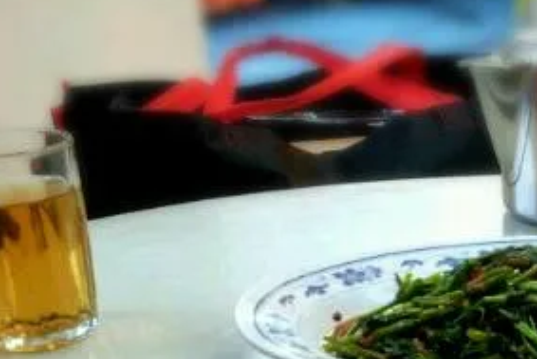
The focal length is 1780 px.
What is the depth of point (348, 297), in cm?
91.1
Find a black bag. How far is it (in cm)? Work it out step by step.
Pixel: (268, 128)
Edges: (74, 147), (477, 113)
Size in pixels = √((477 - 74)² + (147 - 113)²) = 404 px
True size ≈ 29.0 cm
Distance = focal length × true size / size in pixels = 1780 × 29.0 / 404 = 127.8 cm
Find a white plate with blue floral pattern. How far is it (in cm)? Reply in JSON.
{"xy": [372, 287], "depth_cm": 92.3}
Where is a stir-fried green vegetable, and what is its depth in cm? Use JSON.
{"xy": [520, 320], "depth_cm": 84.6}
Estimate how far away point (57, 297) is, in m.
0.893
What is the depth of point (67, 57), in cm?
169.3
